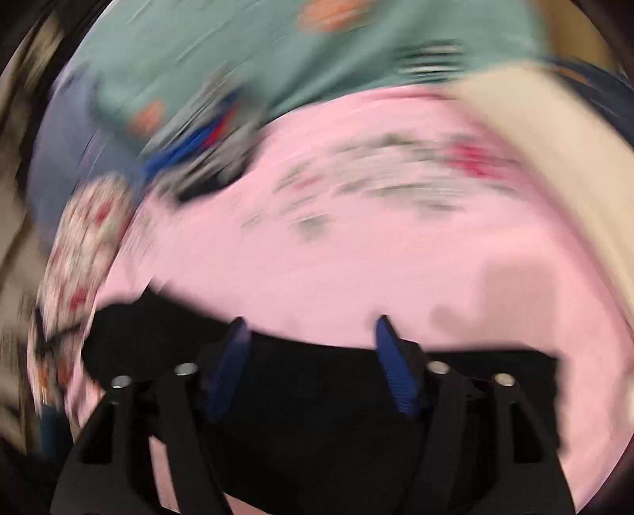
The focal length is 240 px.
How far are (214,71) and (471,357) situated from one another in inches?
26.74

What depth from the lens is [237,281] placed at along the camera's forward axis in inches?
12.08

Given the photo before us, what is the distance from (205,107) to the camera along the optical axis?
1.278 ft

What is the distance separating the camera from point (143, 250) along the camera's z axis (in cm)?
50.2

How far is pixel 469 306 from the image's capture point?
0.583 ft

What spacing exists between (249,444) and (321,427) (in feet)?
0.23

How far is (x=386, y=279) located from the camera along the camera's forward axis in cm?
22.5

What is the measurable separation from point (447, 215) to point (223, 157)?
406 millimetres

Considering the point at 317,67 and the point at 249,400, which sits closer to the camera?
the point at 249,400

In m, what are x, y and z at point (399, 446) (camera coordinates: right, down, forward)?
(0.063, 0.138, 0.132)

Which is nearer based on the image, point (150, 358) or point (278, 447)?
point (278, 447)

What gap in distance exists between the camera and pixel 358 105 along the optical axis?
401 mm

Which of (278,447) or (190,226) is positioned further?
(190,226)

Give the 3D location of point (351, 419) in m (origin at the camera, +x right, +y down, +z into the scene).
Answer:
(0.030, 0.125, 0.159)

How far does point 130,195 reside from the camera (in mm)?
650

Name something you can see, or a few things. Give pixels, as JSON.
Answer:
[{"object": "cream cloth", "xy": [555, 159]}]

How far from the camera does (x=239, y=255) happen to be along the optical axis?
333 mm

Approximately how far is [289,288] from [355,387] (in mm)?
131
